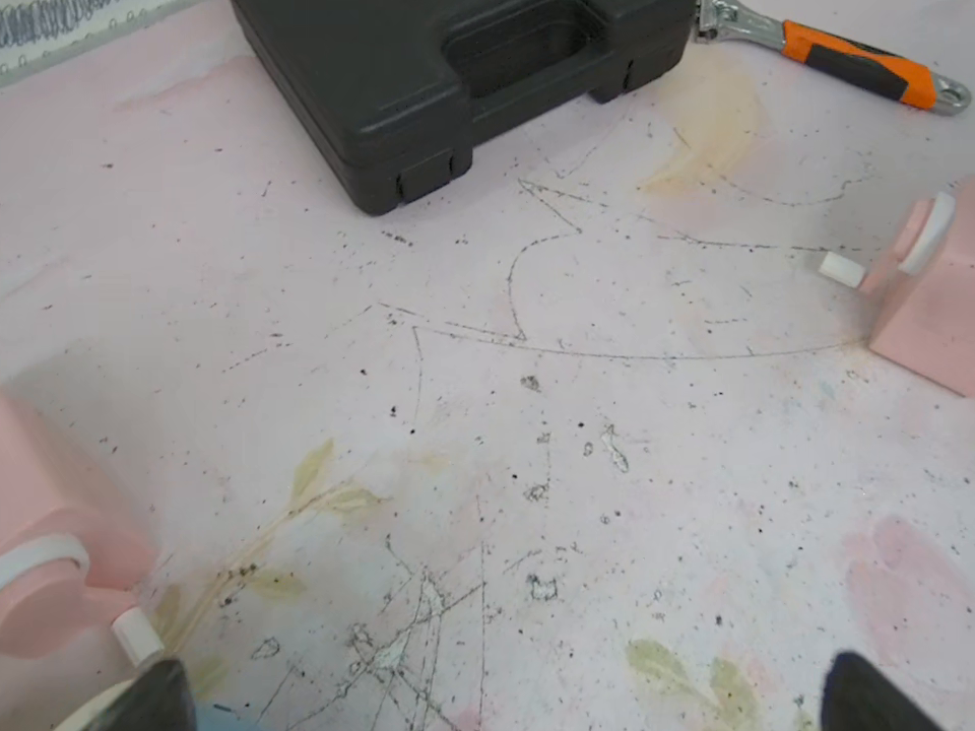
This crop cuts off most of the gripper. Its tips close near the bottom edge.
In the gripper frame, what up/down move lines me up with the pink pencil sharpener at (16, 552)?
Down by 7.5cm
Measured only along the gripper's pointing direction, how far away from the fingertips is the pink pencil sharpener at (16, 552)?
~9.9cm
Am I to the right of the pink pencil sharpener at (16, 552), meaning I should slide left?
Yes
